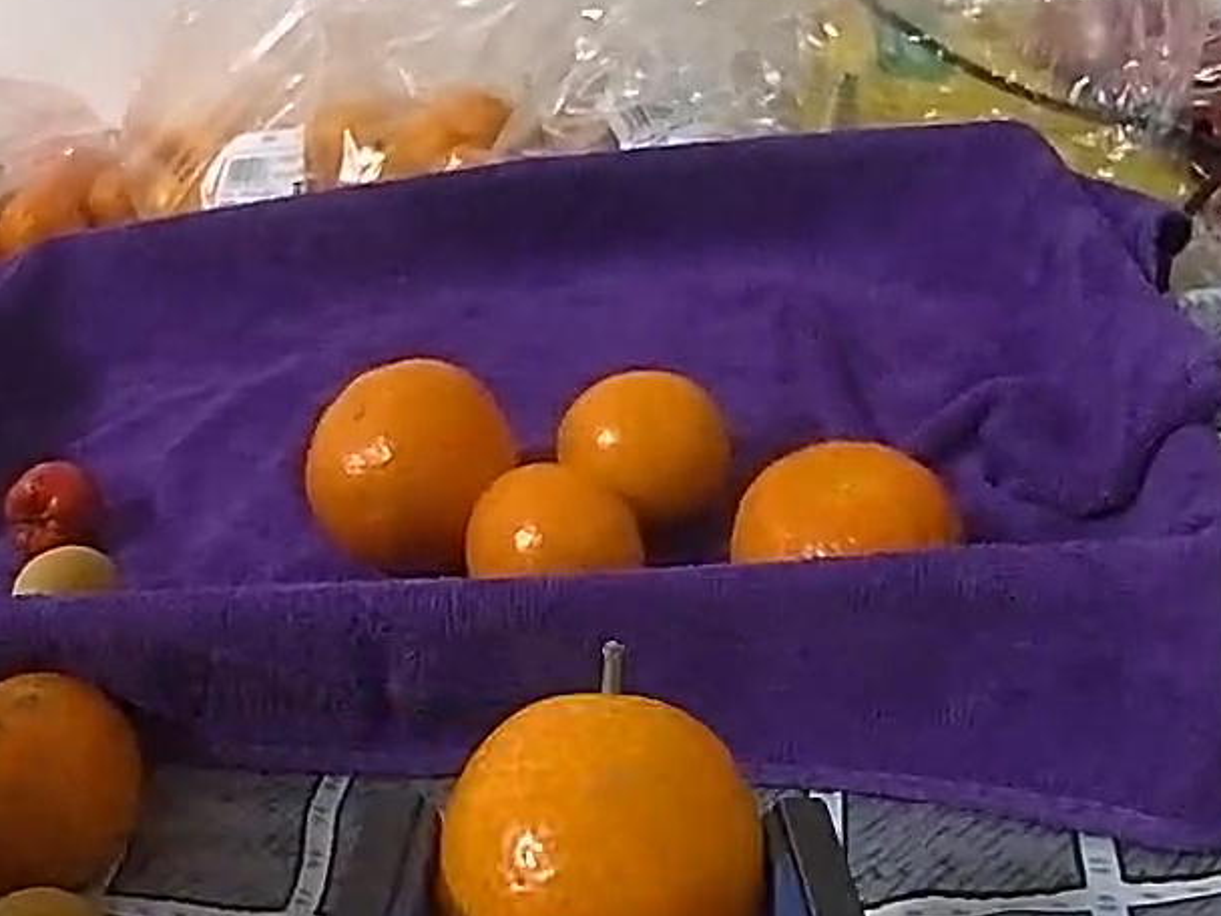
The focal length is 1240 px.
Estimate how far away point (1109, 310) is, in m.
0.24
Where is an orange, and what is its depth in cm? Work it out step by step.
Pixel: (601, 870)
Edges: (439, 850), (766, 884)
Span in pixels = sqrt((766 - 439)**2 + (884 - 850)**2) = 329 px
Physical span ~ 2.9 cm
Depth = focal length * physical span / span in pixels = 1240 * 2.9 / 329 = 10.9 cm
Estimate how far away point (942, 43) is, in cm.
36.1
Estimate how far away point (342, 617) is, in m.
0.20
